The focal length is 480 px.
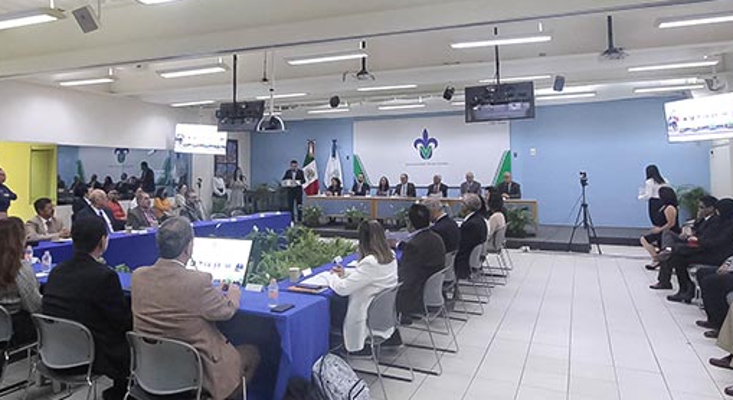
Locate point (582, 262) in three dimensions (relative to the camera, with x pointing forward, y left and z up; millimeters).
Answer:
(8013, -3568, -1037)

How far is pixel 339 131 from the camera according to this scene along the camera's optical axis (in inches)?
562

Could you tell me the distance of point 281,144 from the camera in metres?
14.9

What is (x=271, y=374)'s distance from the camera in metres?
2.88

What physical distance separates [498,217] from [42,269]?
209 inches

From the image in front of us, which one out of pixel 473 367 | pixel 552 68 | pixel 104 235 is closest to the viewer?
pixel 104 235

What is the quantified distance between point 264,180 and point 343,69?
7249mm

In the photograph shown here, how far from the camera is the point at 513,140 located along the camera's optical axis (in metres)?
12.4

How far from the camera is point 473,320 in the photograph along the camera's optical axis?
4.93 meters

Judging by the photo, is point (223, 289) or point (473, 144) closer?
point (223, 289)

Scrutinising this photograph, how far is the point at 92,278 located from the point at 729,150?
9.88 meters

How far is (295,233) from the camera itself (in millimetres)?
4507

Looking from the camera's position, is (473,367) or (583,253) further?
(583,253)

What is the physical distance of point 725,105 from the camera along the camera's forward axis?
7137 millimetres

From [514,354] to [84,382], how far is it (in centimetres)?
312

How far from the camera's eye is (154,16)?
19.3 ft

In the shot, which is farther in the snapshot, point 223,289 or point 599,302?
point 599,302

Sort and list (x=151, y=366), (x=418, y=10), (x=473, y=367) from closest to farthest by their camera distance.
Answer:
(x=151, y=366) < (x=473, y=367) < (x=418, y=10)

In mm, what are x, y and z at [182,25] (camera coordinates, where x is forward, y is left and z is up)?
(5790, 2271, 2151)

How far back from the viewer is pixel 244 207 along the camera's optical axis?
1331 cm

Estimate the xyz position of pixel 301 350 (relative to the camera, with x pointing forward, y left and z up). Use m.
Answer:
(2.56, 0.35, -0.81)

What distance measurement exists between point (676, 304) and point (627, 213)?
21.4 feet

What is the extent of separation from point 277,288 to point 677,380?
9.61ft
